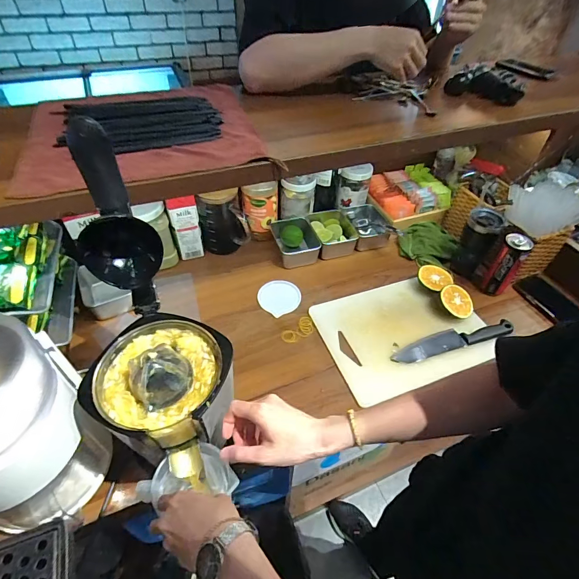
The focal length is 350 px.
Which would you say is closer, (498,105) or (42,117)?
(42,117)

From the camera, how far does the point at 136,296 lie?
485mm

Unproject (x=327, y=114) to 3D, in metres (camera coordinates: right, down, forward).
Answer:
(0.076, -0.349, 0.692)

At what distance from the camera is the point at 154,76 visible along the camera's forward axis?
1.98 m

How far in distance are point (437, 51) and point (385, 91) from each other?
0.13 m

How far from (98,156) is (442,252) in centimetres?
79.3

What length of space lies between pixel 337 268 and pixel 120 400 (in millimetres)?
600

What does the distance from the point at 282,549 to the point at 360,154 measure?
865mm

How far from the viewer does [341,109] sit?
2.345 feet

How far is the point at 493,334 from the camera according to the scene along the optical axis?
0.73 meters

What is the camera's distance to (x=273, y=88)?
758 millimetres

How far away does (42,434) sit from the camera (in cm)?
43.8

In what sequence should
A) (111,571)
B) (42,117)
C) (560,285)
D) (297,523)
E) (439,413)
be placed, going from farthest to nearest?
(297,523)
(111,571)
(560,285)
(42,117)
(439,413)

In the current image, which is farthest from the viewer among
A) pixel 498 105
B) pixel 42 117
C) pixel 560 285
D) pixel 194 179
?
pixel 560 285

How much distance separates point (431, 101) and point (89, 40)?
6.164ft

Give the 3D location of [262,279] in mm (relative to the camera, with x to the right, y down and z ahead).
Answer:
(-66, -24, 840)

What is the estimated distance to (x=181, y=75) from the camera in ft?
6.66

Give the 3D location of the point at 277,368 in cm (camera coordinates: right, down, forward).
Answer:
(-2.3, 15.6, 69.0)

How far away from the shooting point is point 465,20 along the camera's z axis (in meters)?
0.71

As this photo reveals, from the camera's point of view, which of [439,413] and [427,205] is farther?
[427,205]

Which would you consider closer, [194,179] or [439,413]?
[439,413]

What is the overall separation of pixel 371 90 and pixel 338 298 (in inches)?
19.03

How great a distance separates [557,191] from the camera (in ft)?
2.50
